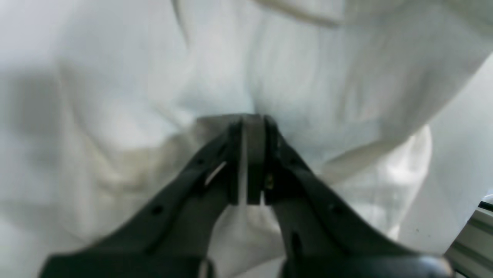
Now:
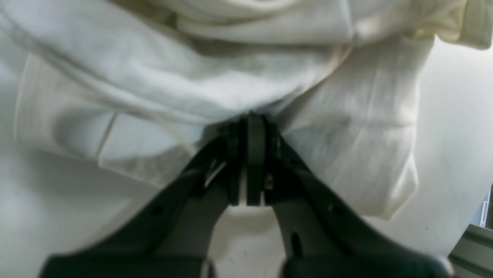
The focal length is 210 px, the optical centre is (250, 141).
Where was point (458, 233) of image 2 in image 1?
[456, 232]
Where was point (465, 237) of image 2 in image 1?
[471, 226]
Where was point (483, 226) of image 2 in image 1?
[486, 213]
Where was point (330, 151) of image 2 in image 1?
hidden
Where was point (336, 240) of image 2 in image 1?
on the gripper
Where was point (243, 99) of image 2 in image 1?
hidden
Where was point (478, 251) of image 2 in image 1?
[483, 240]
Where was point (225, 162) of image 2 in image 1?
on the gripper
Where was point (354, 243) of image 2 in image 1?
on the gripper
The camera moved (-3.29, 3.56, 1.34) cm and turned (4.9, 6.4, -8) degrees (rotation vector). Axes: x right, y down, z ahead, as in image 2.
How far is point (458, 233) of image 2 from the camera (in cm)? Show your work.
In image 1: (456, 232)
Lens distortion: too large to triangulate
Estimated depth ≈ 17.2 cm
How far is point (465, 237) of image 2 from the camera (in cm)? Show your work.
In image 1: (471, 226)
Lens distortion: too large to triangulate
Estimated depth ≈ 20.5 cm
